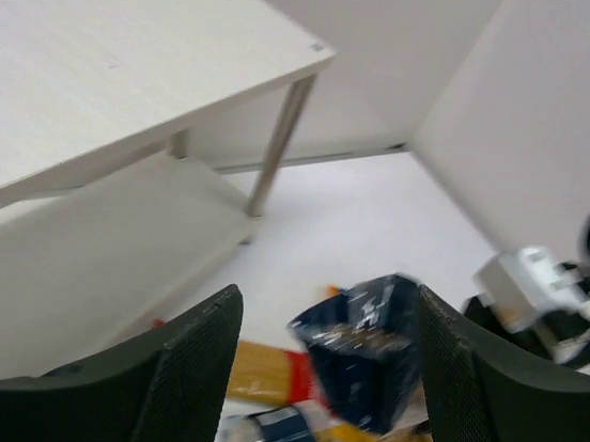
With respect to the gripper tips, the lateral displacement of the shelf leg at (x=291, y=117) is 6 cm to the left.
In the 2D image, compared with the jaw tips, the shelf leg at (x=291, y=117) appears higher.
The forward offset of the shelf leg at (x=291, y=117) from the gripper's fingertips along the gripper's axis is 37 cm.
